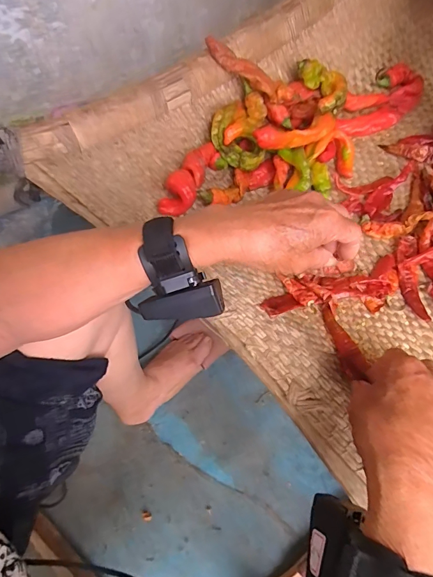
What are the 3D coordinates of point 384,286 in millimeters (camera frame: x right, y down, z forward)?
(170, -2, 376)

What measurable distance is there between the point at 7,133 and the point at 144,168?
0.140 m

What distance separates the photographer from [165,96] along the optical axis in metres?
0.417

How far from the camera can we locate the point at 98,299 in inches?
11.13

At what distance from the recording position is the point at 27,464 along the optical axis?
350mm

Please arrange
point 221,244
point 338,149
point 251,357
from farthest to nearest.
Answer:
point 338,149 > point 251,357 > point 221,244

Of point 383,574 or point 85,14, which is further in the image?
point 85,14

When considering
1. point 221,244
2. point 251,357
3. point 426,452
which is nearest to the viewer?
point 426,452

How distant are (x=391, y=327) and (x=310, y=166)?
208mm

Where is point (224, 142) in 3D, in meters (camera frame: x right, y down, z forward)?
(0.009, -0.170, 0.433)

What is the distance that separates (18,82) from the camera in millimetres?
715

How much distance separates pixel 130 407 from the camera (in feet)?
2.009

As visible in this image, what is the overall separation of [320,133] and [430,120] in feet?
0.602

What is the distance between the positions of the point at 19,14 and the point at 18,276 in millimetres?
629

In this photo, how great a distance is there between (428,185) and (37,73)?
72.2 cm

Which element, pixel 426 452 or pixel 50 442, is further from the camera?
pixel 50 442

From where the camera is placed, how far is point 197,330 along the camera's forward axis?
28.84 inches

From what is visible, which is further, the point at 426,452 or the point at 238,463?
the point at 238,463

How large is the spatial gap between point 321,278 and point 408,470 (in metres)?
0.216

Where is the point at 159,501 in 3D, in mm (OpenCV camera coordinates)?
(-99, 371, 650)

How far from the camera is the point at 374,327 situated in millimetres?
376

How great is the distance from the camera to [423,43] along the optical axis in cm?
54.2

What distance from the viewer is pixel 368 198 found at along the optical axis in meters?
0.436
